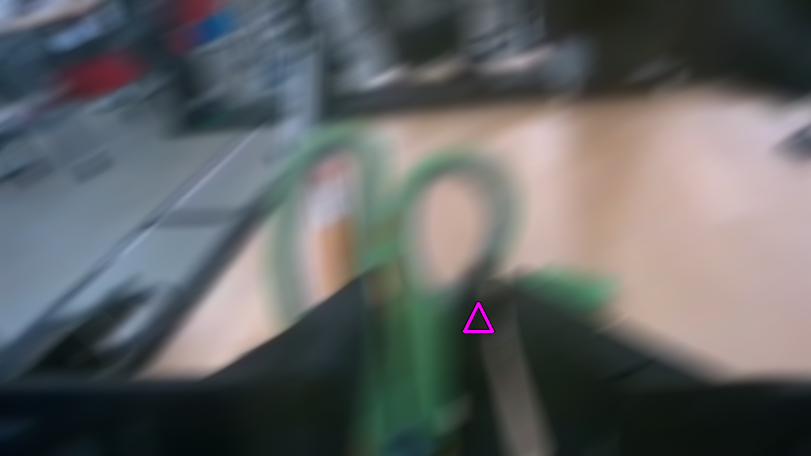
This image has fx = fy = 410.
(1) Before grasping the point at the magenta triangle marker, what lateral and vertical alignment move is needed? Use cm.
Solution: 0.9 centimeters right, then 0.6 centimeters down
